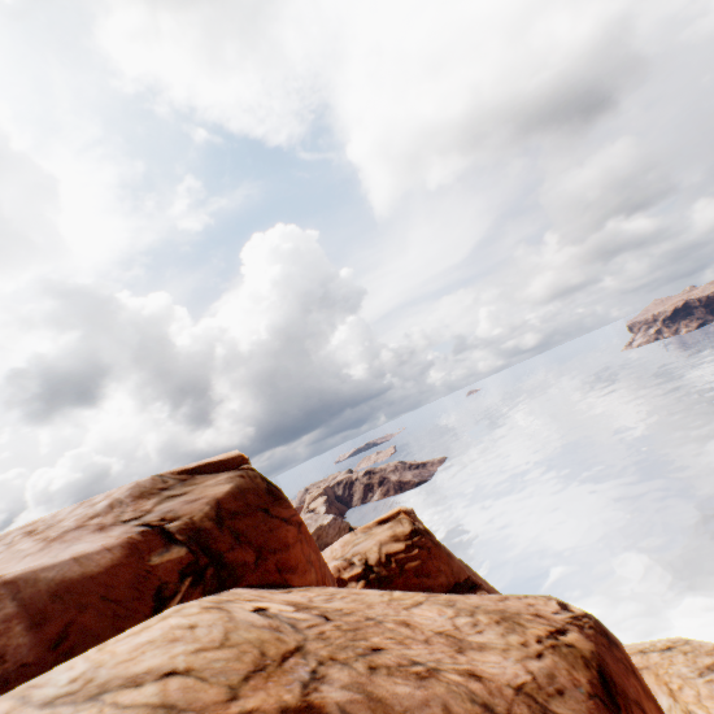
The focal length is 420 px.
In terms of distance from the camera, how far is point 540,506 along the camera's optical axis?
2749 inches

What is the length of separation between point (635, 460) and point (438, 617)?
79824mm

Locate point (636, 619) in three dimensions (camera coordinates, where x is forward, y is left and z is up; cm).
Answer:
(3683, -2546, -2418)

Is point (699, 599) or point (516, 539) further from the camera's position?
point (516, 539)

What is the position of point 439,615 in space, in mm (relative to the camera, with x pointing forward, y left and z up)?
(7613, -1546, -4916)

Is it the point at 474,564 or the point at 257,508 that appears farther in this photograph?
the point at 474,564

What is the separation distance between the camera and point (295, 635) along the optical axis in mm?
5824

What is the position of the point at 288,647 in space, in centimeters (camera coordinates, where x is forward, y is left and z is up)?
(536, 90, -388)

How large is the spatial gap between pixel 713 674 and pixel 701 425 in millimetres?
78669

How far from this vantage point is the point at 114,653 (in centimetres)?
461

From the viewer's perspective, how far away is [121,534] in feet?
31.5

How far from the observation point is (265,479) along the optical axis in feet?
46.6

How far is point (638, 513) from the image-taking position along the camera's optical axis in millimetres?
54119

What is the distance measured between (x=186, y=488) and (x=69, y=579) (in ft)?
16.7

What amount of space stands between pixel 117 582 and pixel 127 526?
252 cm

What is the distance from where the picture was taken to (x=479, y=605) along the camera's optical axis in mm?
8453

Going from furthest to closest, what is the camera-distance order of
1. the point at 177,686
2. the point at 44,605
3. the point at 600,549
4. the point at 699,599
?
the point at 600,549
the point at 699,599
the point at 44,605
the point at 177,686

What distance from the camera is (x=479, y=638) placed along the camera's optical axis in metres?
6.74

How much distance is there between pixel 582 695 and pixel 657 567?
49443 mm

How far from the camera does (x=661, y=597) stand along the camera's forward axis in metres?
38.1

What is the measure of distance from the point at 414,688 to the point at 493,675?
1457mm

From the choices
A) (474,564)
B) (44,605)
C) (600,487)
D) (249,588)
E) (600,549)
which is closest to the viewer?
(44,605)

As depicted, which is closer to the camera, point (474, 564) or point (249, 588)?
point (249, 588)
